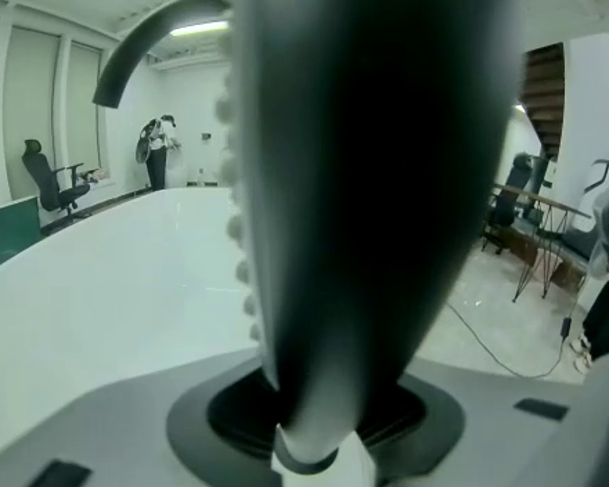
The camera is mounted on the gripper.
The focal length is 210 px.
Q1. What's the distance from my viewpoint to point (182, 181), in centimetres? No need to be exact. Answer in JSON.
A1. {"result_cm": 376}

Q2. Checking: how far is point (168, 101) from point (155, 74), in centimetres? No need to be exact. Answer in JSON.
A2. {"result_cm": 63}

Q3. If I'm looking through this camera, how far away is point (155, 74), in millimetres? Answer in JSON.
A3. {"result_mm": 2901}

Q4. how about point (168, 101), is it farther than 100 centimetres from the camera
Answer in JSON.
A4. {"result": true}

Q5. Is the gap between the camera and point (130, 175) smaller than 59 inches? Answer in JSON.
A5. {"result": false}

